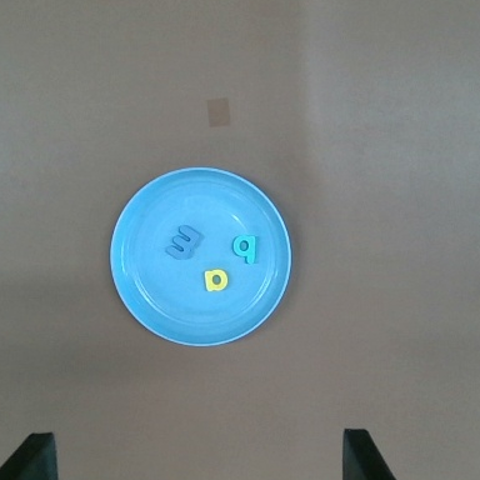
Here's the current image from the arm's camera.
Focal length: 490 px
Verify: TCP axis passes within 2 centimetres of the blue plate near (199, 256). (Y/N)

N

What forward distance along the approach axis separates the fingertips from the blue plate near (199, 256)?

0.390 metres

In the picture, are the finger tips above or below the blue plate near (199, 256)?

below

